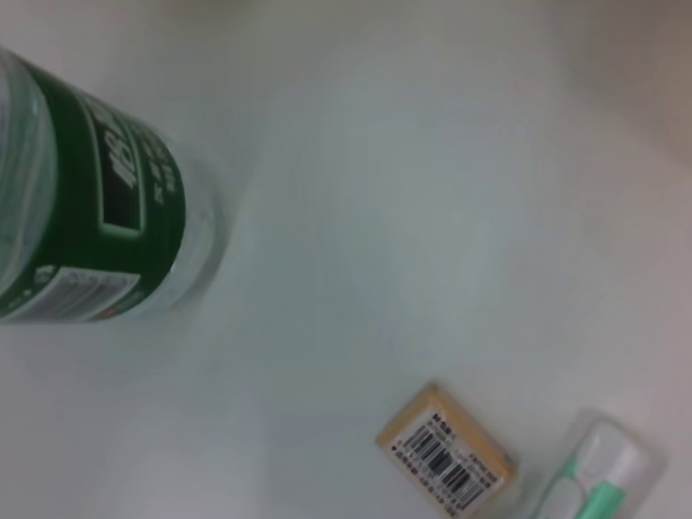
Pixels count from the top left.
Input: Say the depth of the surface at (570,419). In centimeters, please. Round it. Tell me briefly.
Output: About 18cm.
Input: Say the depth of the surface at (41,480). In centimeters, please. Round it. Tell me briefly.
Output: About 21cm.
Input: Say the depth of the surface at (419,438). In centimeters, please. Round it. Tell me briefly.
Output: About 18cm.
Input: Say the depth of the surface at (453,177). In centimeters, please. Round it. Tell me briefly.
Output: About 19cm.
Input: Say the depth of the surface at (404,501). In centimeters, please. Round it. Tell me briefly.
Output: About 19cm.
